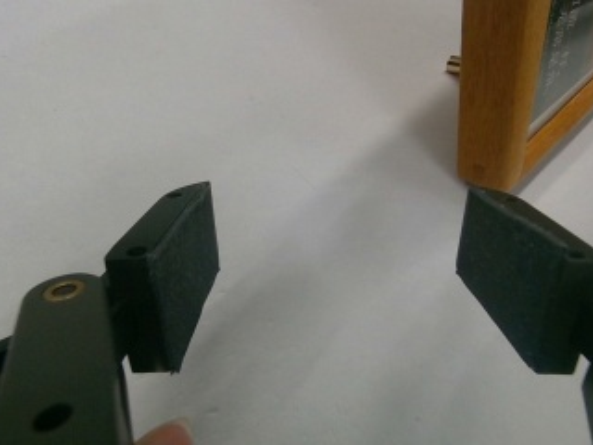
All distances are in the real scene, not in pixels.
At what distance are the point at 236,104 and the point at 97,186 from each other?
0.064 metres

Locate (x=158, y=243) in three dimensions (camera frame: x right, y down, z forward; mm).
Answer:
(-23, 4, 68)

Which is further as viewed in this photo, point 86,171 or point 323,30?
point 323,30

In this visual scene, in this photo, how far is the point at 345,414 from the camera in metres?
0.114

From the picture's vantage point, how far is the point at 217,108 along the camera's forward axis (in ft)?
0.554

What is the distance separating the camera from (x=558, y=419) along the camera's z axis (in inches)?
4.58

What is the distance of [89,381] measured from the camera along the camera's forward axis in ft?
0.165

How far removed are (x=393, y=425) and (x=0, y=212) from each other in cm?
14.3

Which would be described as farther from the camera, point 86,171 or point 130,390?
point 86,171

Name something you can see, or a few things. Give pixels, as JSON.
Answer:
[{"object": "small brass stud", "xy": [453, 63]}]

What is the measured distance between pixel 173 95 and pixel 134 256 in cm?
12.4

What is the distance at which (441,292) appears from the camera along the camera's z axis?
0.135 m

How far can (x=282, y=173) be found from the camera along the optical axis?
15.5cm

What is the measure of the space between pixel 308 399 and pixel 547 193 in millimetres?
125

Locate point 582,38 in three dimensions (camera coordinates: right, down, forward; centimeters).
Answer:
(10.8, -6.9, 14.6)

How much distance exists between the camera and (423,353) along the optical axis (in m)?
0.124

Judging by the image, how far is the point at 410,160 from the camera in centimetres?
16.3

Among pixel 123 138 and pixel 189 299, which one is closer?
pixel 189 299
